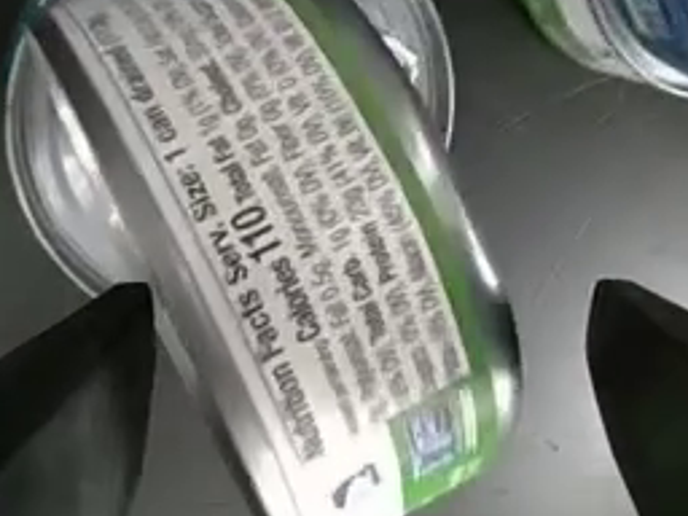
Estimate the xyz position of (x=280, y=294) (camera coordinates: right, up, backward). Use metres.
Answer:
(-0.006, -0.003, -0.088)

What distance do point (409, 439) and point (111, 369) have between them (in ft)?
0.107

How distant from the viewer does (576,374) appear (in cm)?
25.9

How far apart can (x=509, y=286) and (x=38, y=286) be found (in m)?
0.121

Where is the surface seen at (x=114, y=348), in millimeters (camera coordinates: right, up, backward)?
(-23, -9, -87)

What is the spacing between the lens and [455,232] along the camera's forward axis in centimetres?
9.6

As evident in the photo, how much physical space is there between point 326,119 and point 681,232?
0.190m

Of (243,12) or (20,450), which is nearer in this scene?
(20,450)

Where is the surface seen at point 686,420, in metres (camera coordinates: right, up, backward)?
(0.033, -0.016, -0.088)

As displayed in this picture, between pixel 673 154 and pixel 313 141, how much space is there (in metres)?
0.180

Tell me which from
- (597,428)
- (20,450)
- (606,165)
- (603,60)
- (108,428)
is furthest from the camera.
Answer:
(597,428)

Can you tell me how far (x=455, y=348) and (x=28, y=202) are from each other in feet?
0.298

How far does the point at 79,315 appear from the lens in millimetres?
94

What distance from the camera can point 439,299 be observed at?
0.094 m

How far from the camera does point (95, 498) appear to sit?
0.276ft

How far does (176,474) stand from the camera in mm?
218

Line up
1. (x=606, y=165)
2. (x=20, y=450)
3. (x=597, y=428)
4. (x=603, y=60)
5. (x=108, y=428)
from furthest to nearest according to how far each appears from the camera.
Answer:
(x=597, y=428), (x=606, y=165), (x=603, y=60), (x=108, y=428), (x=20, y=450)

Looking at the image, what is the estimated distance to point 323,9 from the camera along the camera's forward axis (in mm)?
100

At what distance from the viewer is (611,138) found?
23.4 cm

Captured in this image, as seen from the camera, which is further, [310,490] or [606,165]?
[606,165]

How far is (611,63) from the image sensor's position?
0.197 meters

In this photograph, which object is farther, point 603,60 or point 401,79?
point 603,60

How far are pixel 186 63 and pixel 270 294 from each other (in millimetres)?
27
